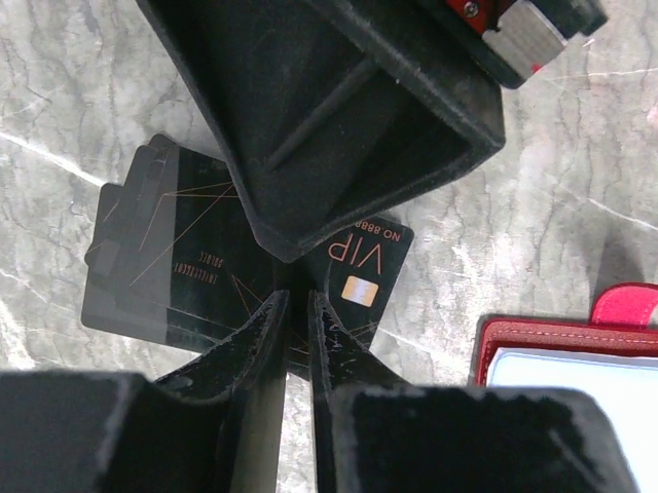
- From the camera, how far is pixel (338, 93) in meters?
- 0.081 metres
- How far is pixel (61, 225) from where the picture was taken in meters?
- 0.153 metres
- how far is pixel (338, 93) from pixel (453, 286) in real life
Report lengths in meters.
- 0.101 metres
